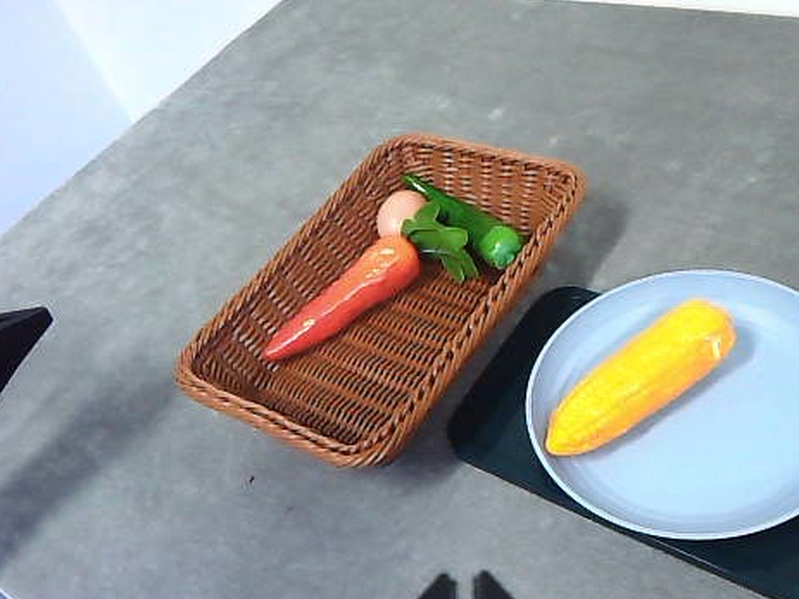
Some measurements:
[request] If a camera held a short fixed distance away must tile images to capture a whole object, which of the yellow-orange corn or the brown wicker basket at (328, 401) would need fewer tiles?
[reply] the yellow-orange corn
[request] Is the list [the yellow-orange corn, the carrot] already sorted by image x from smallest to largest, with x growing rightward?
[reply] no
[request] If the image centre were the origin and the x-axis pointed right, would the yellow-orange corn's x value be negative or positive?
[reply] positive
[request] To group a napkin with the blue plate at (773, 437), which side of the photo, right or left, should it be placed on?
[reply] right
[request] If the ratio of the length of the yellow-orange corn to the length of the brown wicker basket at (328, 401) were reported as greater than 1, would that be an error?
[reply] yes
